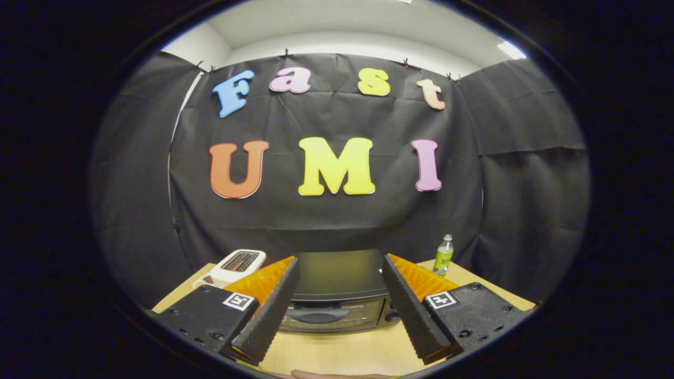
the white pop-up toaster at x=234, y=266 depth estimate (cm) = 38.3
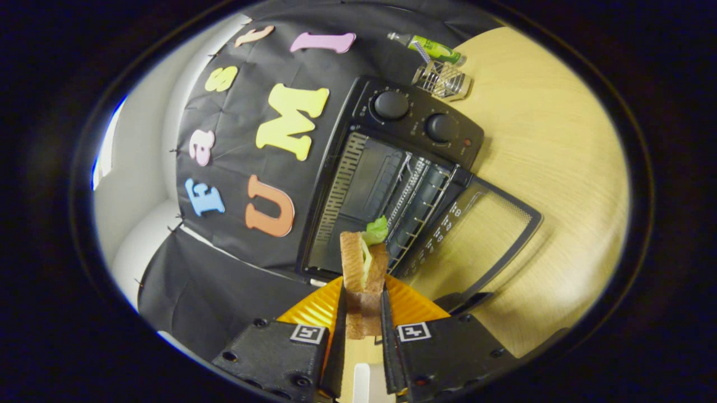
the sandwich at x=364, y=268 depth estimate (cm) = 12.8
